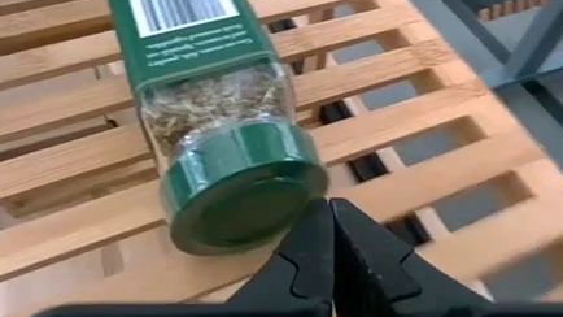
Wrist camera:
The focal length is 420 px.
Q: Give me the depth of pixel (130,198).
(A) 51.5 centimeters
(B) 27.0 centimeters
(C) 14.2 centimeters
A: C
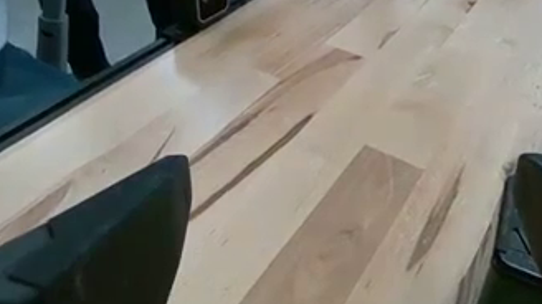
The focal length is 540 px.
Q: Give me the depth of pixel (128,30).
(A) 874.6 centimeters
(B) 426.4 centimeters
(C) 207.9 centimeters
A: C
